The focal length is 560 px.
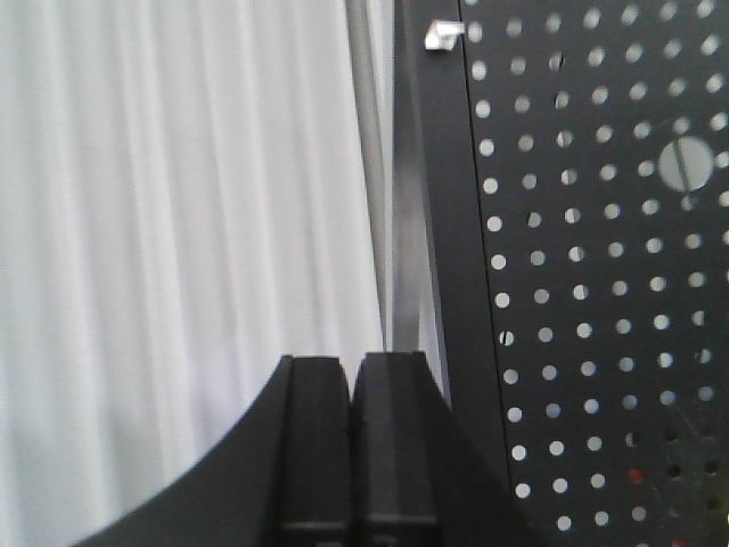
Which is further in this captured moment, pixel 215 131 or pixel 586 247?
pixel 215 131

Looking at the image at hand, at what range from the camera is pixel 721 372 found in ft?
0.778

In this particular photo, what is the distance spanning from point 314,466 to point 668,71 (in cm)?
23.4

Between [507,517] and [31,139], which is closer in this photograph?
[507,517]

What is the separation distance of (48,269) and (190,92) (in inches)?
13.35

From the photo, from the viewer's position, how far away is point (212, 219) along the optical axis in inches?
35.11

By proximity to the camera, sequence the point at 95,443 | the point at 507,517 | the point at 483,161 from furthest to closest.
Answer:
1. the point at 95,443
2. the point at 483,161
3. the point at 507,517

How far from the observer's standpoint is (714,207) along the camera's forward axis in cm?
23.6

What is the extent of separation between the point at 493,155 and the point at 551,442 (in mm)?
123

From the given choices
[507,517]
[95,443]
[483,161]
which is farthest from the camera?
[95,443]

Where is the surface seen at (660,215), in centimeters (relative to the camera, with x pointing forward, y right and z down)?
(23.6, 13.0, -1.4)

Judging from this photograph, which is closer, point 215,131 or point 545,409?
point 545,409

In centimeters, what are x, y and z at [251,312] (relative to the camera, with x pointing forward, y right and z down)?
(89.4, -15.6, 10.0)

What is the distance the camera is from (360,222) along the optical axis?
0.918m

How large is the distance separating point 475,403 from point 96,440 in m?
0.782

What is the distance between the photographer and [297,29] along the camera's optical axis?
0.916 m

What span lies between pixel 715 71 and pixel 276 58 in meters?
0.759

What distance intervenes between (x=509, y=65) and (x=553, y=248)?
7.9 centimetres

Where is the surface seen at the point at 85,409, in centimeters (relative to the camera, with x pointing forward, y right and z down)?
(84.9, -39.3, 23.9)

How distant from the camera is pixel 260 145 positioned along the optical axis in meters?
0.894

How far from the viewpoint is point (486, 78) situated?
23.7 cm

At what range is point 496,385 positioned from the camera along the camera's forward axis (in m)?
0.234

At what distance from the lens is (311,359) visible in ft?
0.356
